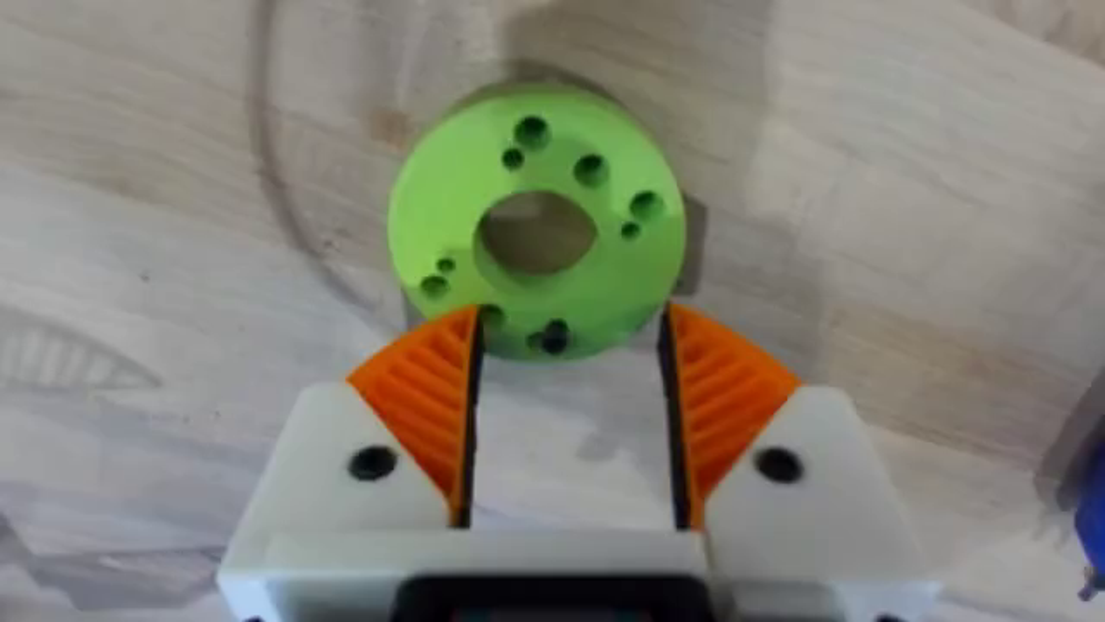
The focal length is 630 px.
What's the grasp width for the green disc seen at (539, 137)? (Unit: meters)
about 0.086 meters
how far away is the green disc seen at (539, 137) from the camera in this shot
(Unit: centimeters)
about 17.4 centimeters
